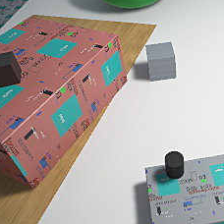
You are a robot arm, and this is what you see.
Tell me how far into the scene the cube at (3, 70) sits, measured from the camera. Answer in millimeters. -> 331mm.
Could you work out the distance between the cap at (174, 164) and the box at (198, 198)? Answer in millimeters. -> 38mm.
Relative to point (196, 193), how far back does point (10, 60) sit? Answer in millimeters. -> 64mm.
In this picture, how far from the camera is point (207, 98)? Answer in millimeters. -> 383mm.
Depth reading at the cap at (174, 164)? Answer in millimeters. -> 272mm.
Need the closer of the box at (198, 198) and point (192, 85) to the camera. -> The box at (198, 198).
Under 800mm from the camera, point (152, 153)? Write 1 for yes and 0 for no. -> 1
please estimate depth for point (222, 133)
Answer in millimeters. -> 338mm.
